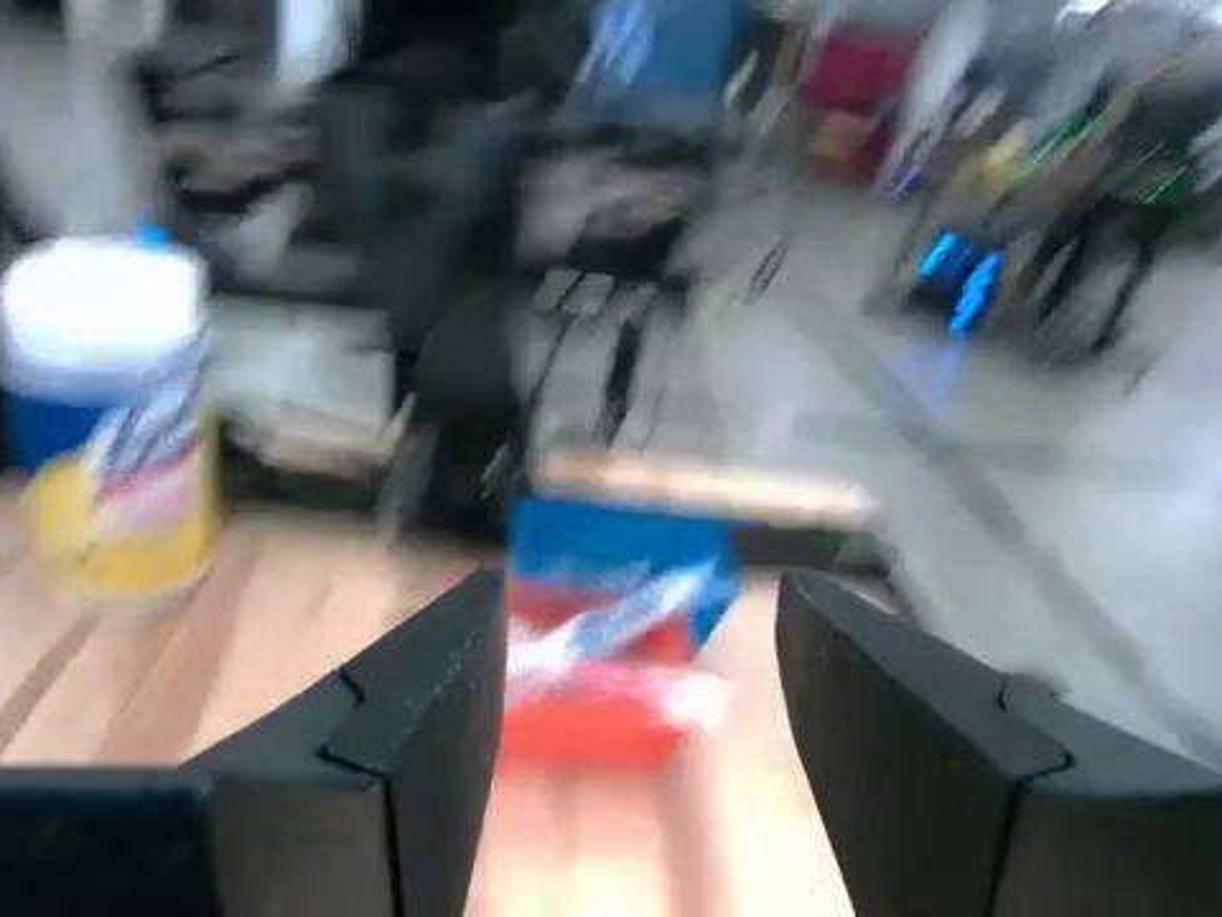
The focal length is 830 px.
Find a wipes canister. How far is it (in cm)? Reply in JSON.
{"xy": [98, 296], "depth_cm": 45.6}
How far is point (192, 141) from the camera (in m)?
0.26
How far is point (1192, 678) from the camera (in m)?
2.11
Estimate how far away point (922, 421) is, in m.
3.32
